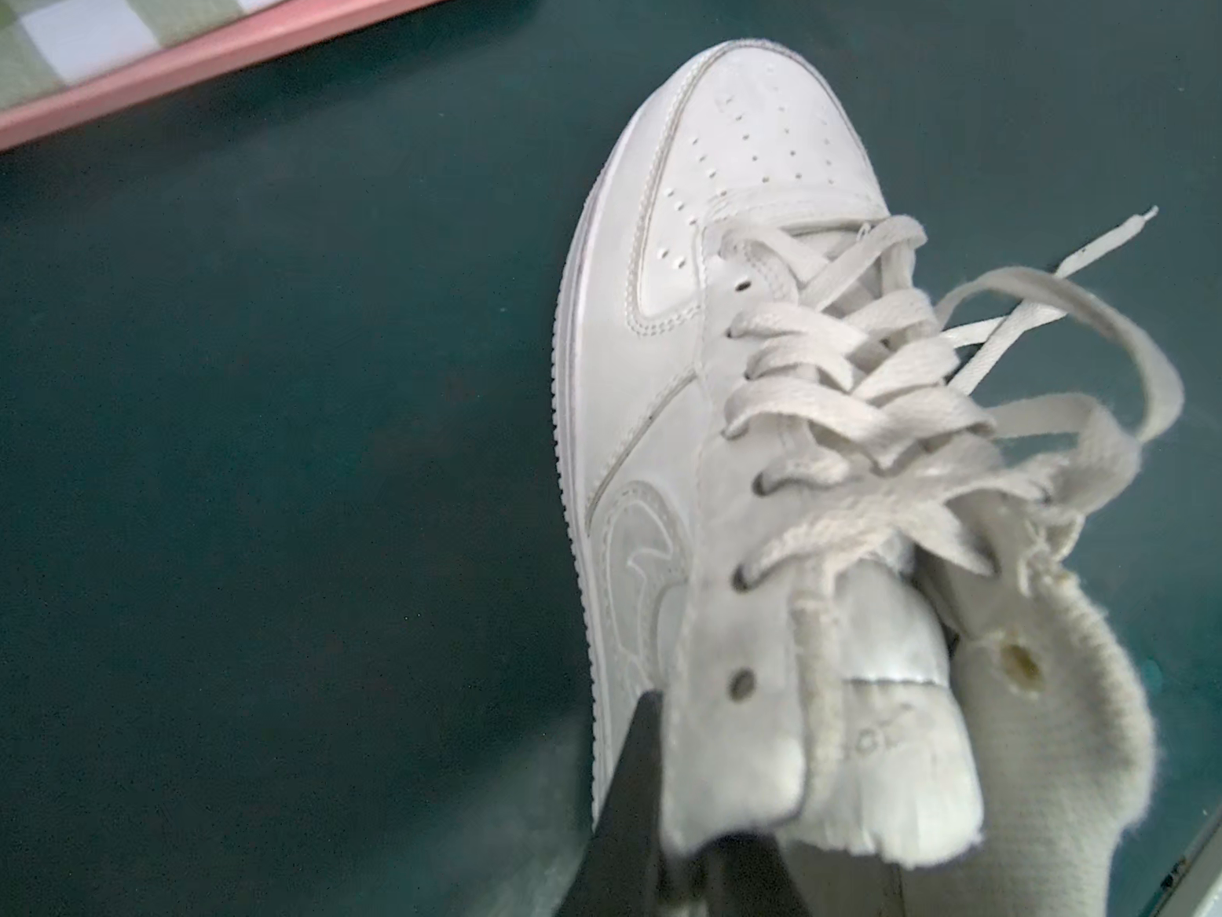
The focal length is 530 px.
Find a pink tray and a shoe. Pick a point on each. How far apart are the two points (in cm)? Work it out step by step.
Pink tray: at (335, 8), depth ≈ 16.0 cm
Shoe: at (801, 509), depth ≈ 8.6 cm
Gap in the image plane ≈ 18.3 cm
Depth gap = 16.0 − 8.6 = 7.4 cm
Straight-line distance = √(gap in the image plane² + depth gap²) = √(18.3² + 7.4²) = 19.7 cm
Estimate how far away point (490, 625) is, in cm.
14.7
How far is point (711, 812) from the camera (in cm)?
6.2
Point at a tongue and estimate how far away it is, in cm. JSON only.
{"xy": [895, 790], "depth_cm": 6.9}
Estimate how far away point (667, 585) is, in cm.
10.9
